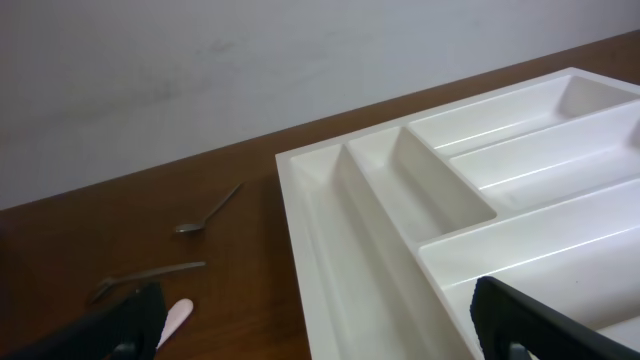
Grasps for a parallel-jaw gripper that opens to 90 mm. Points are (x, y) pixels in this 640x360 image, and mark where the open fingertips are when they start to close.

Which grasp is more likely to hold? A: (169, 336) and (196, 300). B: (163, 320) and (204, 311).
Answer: B

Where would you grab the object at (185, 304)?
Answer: [[155, 324], [213, 305]]

